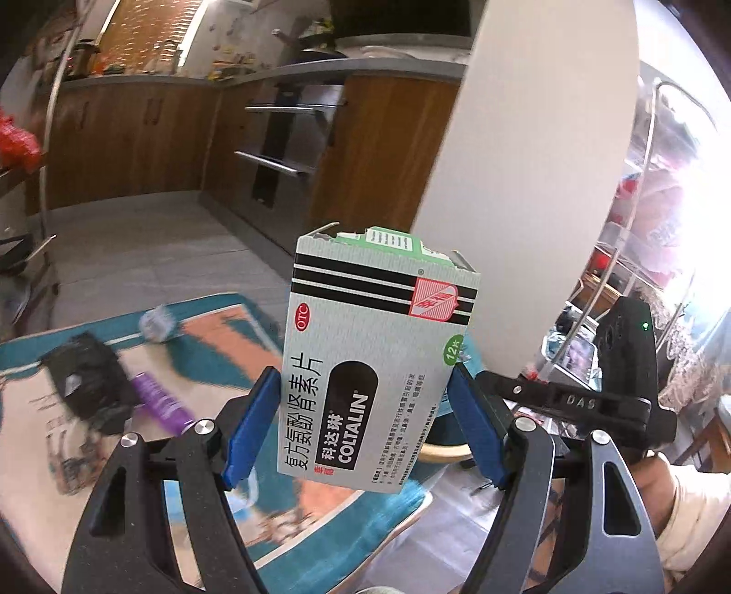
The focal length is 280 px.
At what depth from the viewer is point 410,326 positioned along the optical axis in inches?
4.00

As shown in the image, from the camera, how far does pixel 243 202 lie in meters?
1.122

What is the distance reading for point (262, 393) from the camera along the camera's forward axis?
9.3 cm

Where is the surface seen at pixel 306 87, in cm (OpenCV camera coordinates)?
(-18.8, -72.3, 74.5)

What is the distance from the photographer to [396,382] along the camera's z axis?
107 mm

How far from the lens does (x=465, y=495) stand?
0.461m

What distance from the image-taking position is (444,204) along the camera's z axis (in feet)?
1.523

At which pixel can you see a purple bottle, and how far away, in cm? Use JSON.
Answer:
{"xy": [162, 402], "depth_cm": 21.6}

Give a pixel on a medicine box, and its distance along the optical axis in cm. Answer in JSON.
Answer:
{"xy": [375, 366], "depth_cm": 10.5}

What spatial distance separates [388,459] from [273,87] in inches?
49.16

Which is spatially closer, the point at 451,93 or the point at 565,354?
the point at 565,354

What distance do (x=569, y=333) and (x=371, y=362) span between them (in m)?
0.411

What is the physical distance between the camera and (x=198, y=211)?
1.369 meters

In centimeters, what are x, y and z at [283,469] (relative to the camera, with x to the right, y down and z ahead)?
(-4.1, 8.9, 12.5)

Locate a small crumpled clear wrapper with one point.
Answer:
[156, 322]

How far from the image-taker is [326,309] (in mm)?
100

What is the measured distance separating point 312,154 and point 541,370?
0.833 m

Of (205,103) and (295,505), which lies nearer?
(295,505)

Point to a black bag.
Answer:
[89, 379]

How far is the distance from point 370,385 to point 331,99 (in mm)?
874

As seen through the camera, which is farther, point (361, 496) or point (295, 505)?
point (361, 496)
